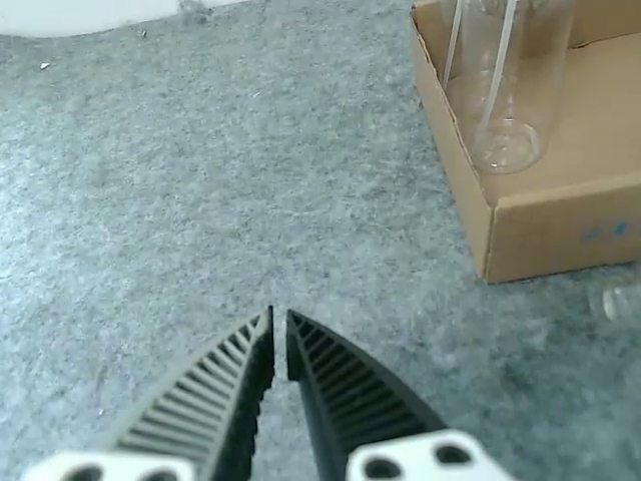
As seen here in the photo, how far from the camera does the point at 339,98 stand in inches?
11.72

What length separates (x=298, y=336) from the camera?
0.12m

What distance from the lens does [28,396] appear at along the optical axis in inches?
8.72

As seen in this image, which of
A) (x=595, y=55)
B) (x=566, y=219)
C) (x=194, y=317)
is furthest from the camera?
(x=595, y=55)

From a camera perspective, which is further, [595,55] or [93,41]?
[93,41]

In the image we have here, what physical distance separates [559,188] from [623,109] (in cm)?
12.5

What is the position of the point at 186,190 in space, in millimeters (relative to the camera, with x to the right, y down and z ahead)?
(-82, -31, 281)

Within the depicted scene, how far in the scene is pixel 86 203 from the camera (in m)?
0.30

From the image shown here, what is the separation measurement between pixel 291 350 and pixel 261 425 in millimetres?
81

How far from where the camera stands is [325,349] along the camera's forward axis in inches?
4.44

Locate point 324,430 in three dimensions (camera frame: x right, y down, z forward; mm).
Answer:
(1, 36, 86)

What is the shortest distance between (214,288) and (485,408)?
137mm

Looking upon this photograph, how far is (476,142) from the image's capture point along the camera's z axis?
0.799ft

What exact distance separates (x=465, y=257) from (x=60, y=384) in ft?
0.67

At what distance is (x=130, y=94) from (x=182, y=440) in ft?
1.13

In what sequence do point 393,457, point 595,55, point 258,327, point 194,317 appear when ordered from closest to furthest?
1. point 393,457
2. point 258,327
3. point 194,317
4. point 595,55

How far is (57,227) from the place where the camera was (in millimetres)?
289

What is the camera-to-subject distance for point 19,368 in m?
0.23

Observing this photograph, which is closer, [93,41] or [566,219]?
[566,219]

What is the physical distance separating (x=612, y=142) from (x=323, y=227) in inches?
5.92

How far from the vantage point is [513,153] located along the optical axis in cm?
23.4

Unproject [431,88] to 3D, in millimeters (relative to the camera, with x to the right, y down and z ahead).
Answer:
(57, -78, 230)
